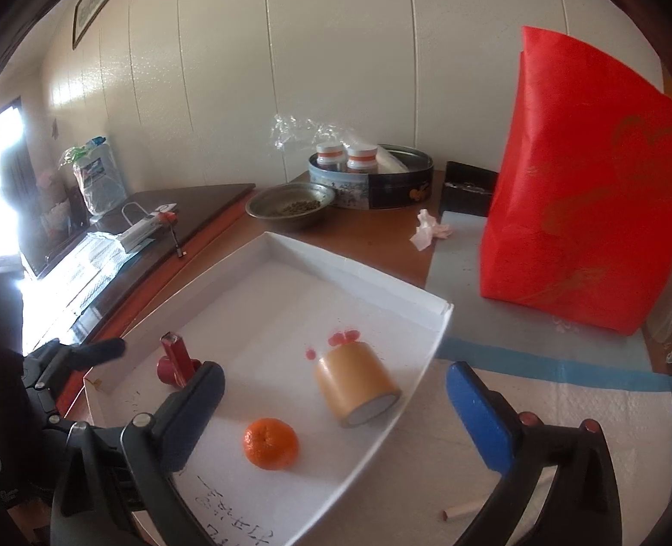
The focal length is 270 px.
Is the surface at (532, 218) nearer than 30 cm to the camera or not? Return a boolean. true
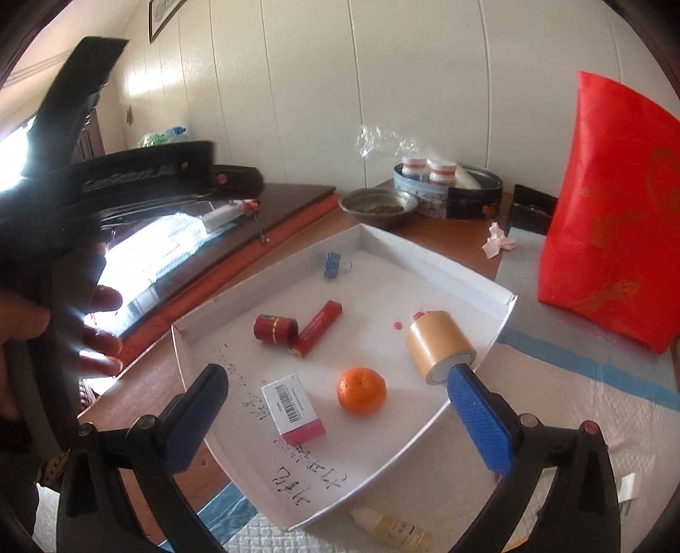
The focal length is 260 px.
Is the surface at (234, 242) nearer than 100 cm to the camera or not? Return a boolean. true
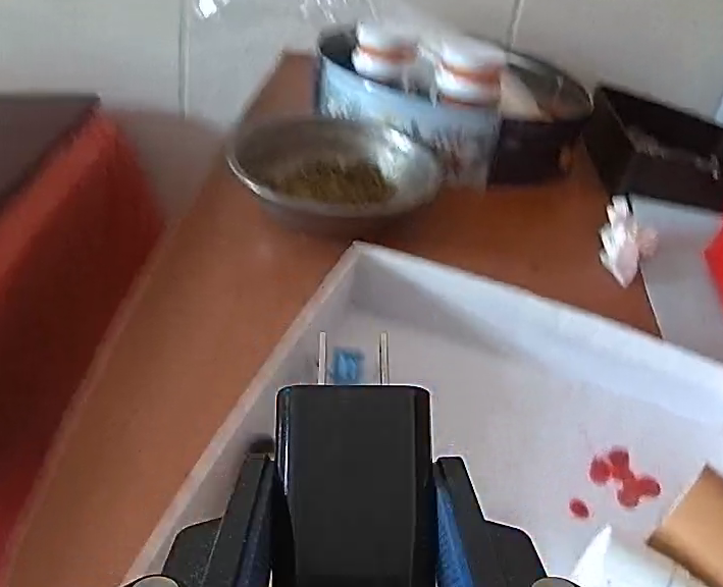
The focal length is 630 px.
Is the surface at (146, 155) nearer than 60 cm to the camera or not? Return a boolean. false
